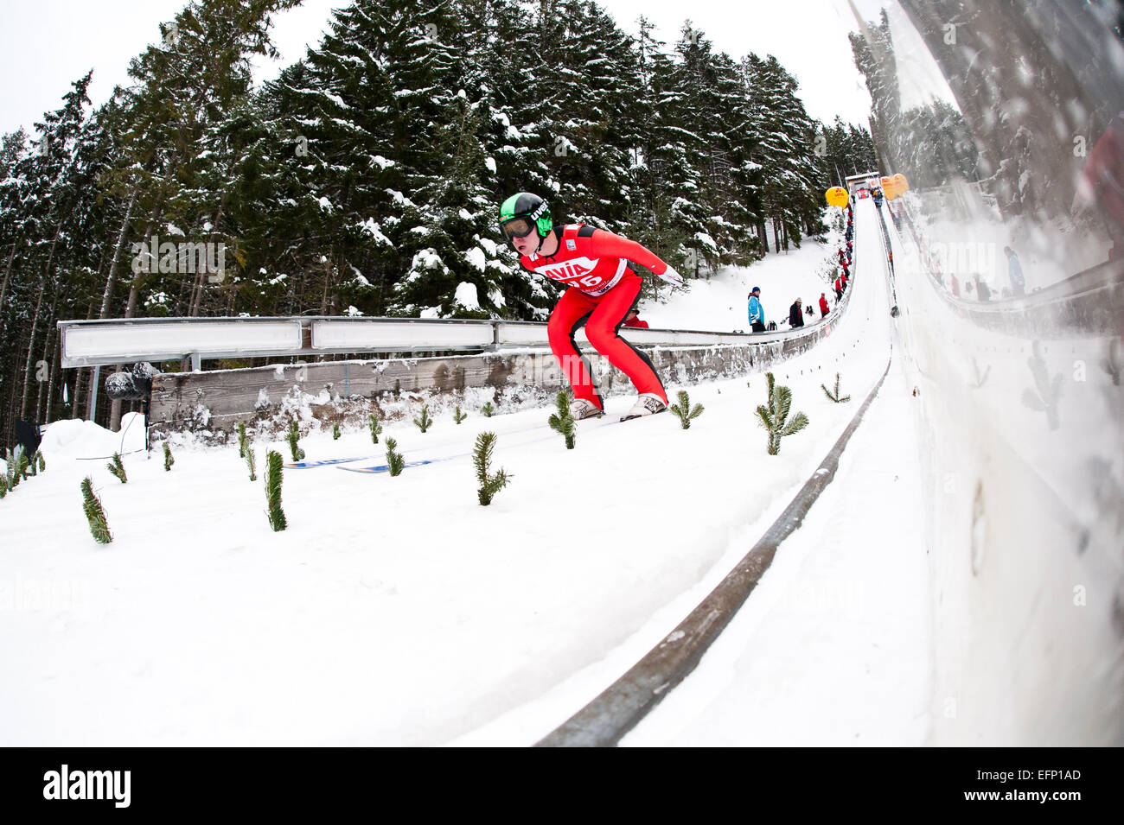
Please report how much more distance separates the camera from the person in red jacket near 587,297 than from pixel 207,426. Roughly is fine. 62 centimetres
210 centimetres: is pixel 334,374 farther than that from the camera? (Y/N) Y
Give me the direct distance from the person in red jacket near 587,297 to pixel 334,374. Roughly is fine. 154 centimetres
If I'm looking through this camera, how far away is pixel 386,371? Roughly is fine. 393 centimetres
How far into the scene is pixel 1081,41, counting from the camera? Roughly is fine. 98 centimetres
How far is pixel 386,371 away from pixel 207,426? Roughly is fine. 104 centimetres
